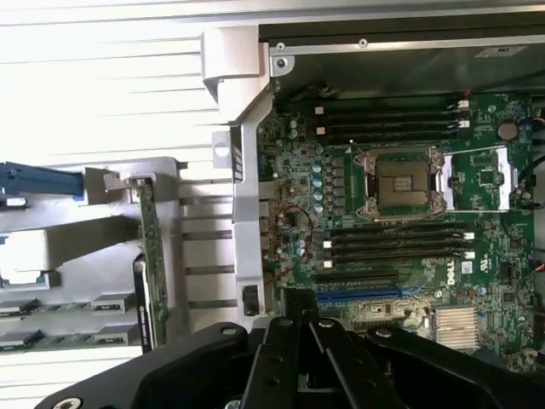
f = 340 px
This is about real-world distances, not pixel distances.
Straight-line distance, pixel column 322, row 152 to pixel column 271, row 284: 14.9 centimetres.
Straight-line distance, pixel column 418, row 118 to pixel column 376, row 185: 8.3 centimetres.
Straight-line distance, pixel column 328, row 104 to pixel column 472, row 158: 16.4 centimetres.
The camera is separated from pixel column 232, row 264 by 38.1 centimetres.
